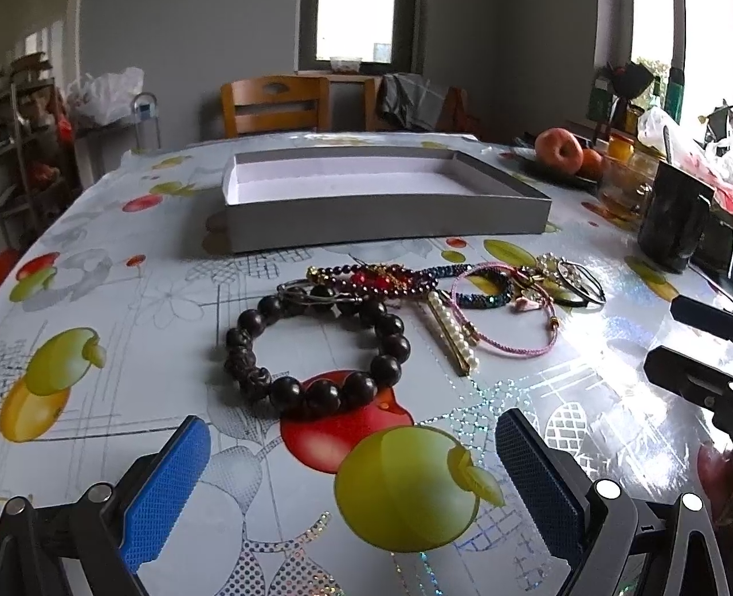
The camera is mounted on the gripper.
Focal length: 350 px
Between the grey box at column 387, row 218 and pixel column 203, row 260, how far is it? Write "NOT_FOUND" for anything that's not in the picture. 137 millimeters
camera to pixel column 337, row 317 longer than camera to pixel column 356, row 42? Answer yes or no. no
